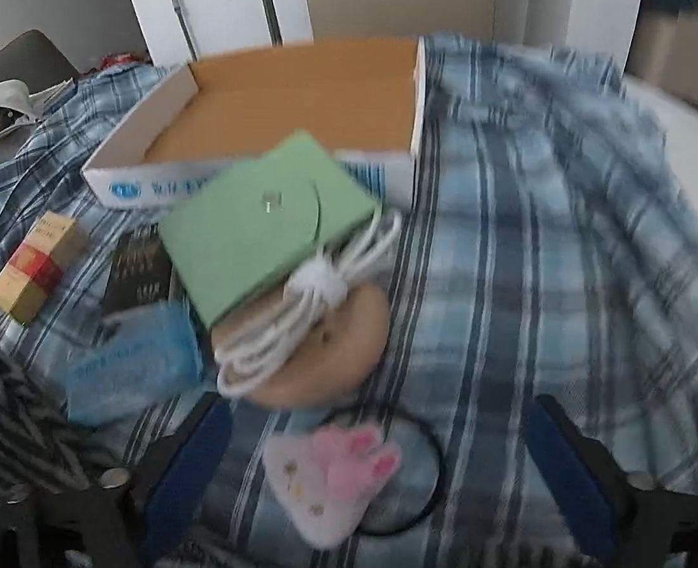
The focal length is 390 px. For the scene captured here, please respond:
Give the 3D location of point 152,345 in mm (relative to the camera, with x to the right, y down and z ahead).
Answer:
(-89, 27, 160)

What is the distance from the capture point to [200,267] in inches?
6.94

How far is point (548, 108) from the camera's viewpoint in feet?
0.769

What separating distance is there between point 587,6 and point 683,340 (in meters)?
1.221

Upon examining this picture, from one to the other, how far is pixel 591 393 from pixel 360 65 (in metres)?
0.319

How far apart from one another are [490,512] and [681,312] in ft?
0.404

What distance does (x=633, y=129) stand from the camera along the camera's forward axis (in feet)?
0.714

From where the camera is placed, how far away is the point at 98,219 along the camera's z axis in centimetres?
26.7

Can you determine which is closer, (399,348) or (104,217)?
(399,348)

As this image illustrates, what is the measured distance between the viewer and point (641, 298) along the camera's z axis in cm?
14.7

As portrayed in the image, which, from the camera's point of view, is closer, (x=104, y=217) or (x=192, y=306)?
(x=192, y=306)

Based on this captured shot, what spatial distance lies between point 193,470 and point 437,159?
0.768 ft

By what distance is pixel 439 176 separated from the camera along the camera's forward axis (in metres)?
0.240

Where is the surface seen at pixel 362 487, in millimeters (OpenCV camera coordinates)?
(4, 69, 120)

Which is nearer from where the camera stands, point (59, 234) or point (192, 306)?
point (192, 306)

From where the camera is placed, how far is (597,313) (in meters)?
0.167

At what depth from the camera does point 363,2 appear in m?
0.873

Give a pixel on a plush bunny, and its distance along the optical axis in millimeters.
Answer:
(335, 478), 121 millimeters
